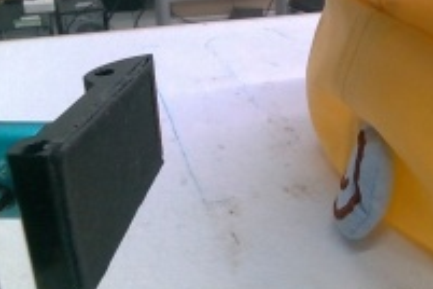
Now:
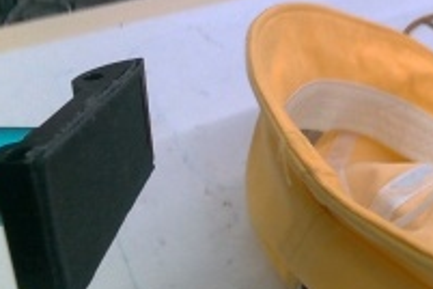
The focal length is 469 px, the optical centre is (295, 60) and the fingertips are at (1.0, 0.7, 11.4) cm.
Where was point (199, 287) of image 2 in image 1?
[254, 179]
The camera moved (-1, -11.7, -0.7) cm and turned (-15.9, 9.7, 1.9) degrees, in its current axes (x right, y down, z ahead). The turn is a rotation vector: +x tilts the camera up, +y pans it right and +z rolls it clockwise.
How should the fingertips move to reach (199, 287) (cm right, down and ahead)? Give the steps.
In image 1: (254, 179)
Lens distortion: small
With the camera's turn undone = (254, 179) rotated by (15.9, -9.7, -1.9) degrees = (176, 50)
Parallax in y = 50 - 287 = -237 px
Pixels from centre = 50 - 60 = -10 px
Depth = (focal length · move down - pixels from centre · move ahead) / parallax = (469 · (-11.7) - (-10) · (-0.7)) / (-237) = (-5487.3 - 7) / (-237) = -5494.3 / (-237) = 23.2 cm
Right of the camera = (x - centre x) · depth / focal length = (199 - 295) · 23.2 / 469 = -4.7 cm
Down from the camera = (y - centre y) · depth / focal length = (287 - 60) · 23.2 / 469 = 11.2 cm
From the fingertips = (right, down, depth) - fingertips = (-4.7, 11.2, 23.2) - (1.0, 0.7, 11.4) = (-5.7, 10.5, 11.8) cm
Between the fingers? no
